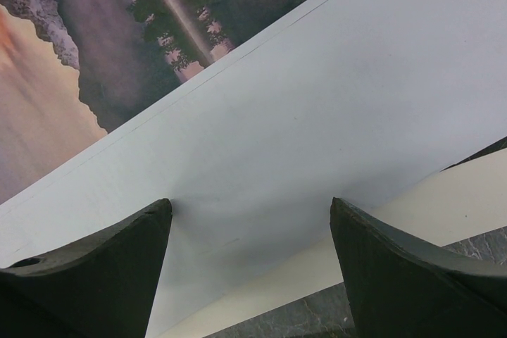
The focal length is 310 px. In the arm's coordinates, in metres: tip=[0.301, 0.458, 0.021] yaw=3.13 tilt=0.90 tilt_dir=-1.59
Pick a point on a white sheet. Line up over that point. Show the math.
White sheet: at (374, 89)
Spot straight below the gripper: (249, 205)
Error right in the image ≈ 0.058 m
Error up in the image ≈ 0.055 m
Image right, in the arm's axes = (cos(yaw), sin(yaw)) = (cos(3.13), sin(3.13)) = (-1.000, 0.012)
Image up, in the arm's axes = (-sin(yaw), cos(yaw)) = (-0.012, -1.000)
Move = error right · image right + error up · image up = 0.058 · (-1.000, 0.012) + 0.055 · (-0.012, -1.000) = (-0.059, -0.054) m
Goal = tip + move = (0.301, 0.458) + (-0.059, -0.054) = (0.242, 0.404) m
Length of the move = √((-0.059)² + (-0.054)²) = 0.080 m
Already lined up (within 0.02 m)? 0.080 ≥ 0.02, so no
